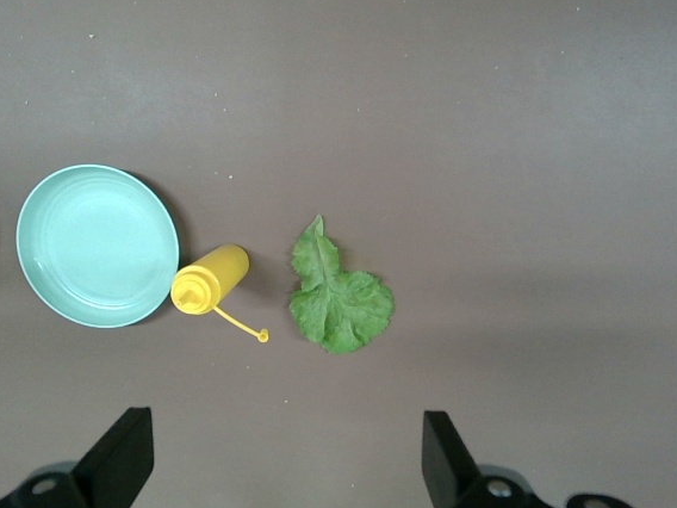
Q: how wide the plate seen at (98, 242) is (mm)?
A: 197 millimetres.
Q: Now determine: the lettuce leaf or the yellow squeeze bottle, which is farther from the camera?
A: The lettuce leaf.
